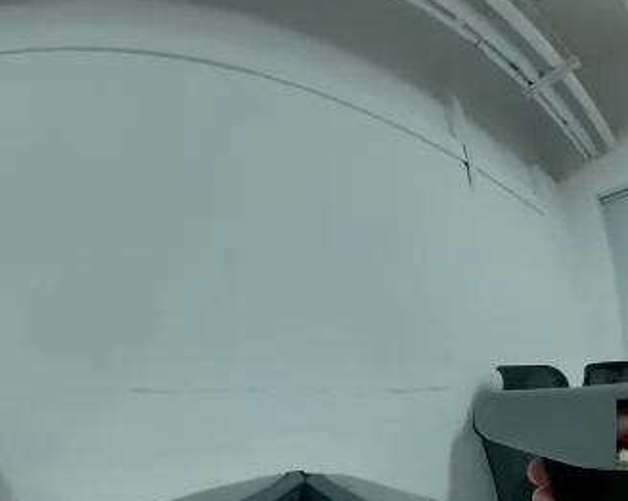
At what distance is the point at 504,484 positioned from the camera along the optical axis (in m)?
0.633

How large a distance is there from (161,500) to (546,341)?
1.890m

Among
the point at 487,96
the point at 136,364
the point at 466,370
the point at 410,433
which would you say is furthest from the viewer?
the point at 487,96

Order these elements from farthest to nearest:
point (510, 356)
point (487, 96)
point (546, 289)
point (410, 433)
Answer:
point (487, 96), point (546, 289), point (510, 356), point (410, 433)

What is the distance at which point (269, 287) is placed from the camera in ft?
2.543

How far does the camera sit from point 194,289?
69.4 centimetres

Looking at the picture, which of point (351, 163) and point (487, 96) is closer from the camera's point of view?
point (351, 163)

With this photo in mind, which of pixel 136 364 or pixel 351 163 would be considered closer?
pixel 136 364

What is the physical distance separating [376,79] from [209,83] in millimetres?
825

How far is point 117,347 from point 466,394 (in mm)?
1163

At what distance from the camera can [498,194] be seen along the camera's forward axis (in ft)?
4.984

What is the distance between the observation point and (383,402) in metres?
0.784

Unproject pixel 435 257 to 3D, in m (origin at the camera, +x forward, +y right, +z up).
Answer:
(1.095, 0.470, -0.012)

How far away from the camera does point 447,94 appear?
1707 millimetres

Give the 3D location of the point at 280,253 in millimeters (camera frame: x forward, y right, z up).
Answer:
(828, -95, -7)

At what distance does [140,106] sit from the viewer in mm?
828

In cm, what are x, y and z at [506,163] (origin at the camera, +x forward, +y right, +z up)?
(173.4, 122.2, 61.9)

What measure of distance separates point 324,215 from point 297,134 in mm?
316

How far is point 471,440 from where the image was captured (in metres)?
0.874

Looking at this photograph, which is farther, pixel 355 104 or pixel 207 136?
pixel 355 104

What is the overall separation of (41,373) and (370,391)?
883mm

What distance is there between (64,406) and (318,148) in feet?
3.511

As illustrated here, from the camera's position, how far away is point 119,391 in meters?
0.531
